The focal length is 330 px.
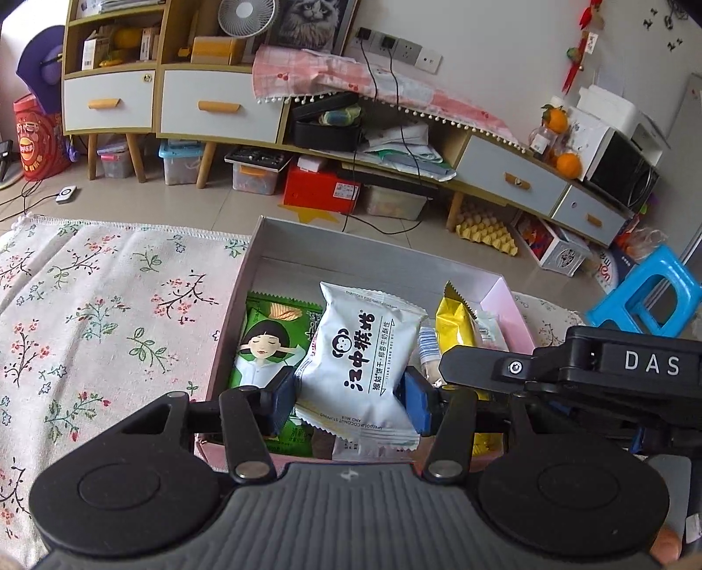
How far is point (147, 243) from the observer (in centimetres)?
26.2

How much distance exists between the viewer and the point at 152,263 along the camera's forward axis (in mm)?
251

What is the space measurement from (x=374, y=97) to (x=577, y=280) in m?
1.214

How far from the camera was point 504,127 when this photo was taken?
879 millimetres

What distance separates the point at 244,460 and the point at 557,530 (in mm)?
65

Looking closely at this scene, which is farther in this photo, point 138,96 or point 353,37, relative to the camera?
point 353,37

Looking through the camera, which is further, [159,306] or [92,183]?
[92,183]

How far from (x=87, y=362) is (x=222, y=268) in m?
0.144

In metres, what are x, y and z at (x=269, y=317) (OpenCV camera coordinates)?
(-0.049, 0.012, 0.199)

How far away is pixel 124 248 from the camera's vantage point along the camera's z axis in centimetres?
25.2

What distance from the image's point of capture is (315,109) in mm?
768

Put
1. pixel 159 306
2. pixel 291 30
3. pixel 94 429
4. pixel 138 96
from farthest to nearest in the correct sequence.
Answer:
pixel 291 30, pixel 138 96, pixel 159 306, pixel 94 429

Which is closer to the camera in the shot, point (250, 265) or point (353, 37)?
point (250, 265)

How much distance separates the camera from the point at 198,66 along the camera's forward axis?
640mm

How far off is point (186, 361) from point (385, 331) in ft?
0.470

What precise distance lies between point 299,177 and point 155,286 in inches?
30.43

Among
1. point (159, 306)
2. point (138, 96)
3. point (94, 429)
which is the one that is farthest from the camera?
point (138, 96)

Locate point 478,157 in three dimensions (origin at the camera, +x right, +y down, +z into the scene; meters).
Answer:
(0.408, -0.443, 0.904)

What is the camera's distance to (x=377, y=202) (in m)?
1.038

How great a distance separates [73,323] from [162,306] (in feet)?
0.266

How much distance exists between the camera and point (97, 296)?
211mm

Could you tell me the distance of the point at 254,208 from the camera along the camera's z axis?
3.079 ft

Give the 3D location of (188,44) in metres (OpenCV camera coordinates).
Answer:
(-0.478, -0.758, 0.663)
